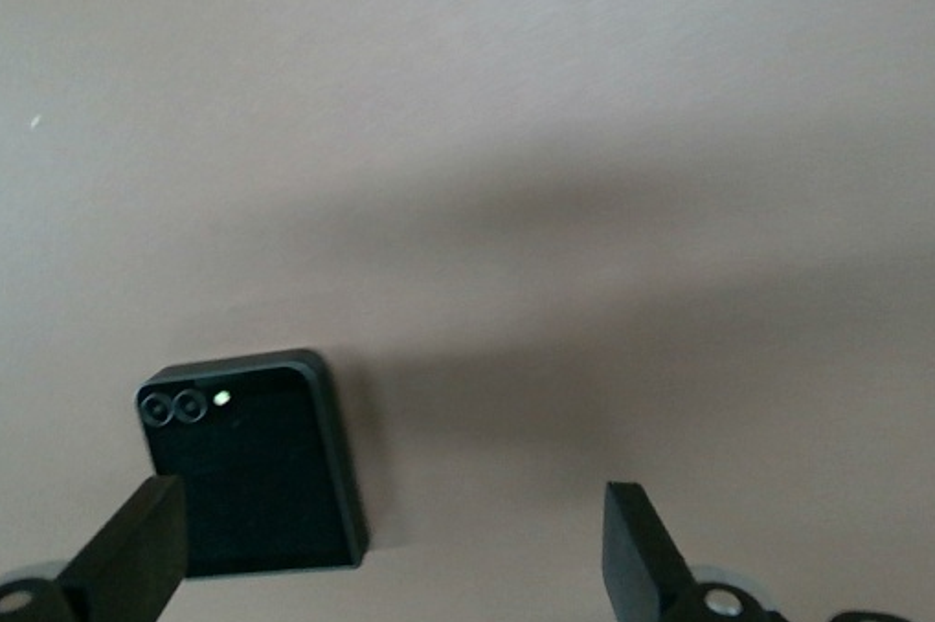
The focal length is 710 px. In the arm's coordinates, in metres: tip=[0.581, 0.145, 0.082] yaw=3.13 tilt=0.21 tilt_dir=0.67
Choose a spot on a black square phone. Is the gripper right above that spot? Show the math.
Black square phone: at (248, 432)
Where the gripper would land: (454, 347)
Error right in the picture ≈ -0.073 m
Error up in the picture ≈ -0.030 m
Picture right, in the arm's axes = (cos(yaw), sin(yaw)) = (cos(3.13), sin(3.13)) = (-1.000, 0.012)
Picture up, in the arm's axes = (-sin(yaw), cos(yaw)) = (-0.012, -1.000)
Move = error right × picture right + error up × picture up = -0.073 × (-1.000, 0.012) + (-0.030) × (-0.012, -1.000) = (0.073, 0.029) m
Goal = tip + move = (0.581, 0.145) + (0.073, 0.029) = (0.654, 0.174) m
Length of the move = √(0.073² + 0.029²) = 0.079 m
Lined up (within 0.02 m)? 0.079 ≥ 0.02, so no
